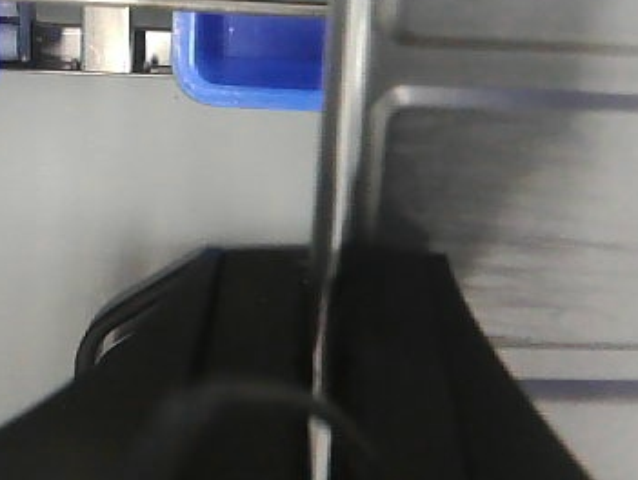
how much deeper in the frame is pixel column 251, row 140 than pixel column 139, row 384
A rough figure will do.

~35 inches

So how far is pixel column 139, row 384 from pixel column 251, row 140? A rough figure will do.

~35 inches

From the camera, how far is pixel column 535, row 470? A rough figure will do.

~3 inches

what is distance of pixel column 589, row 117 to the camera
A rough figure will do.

~5 inches

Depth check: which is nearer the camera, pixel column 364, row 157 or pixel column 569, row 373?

Pixel column 364, row 157

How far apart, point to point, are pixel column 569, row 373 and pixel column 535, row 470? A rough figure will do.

~3 inches

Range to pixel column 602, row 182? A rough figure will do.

~5 inches

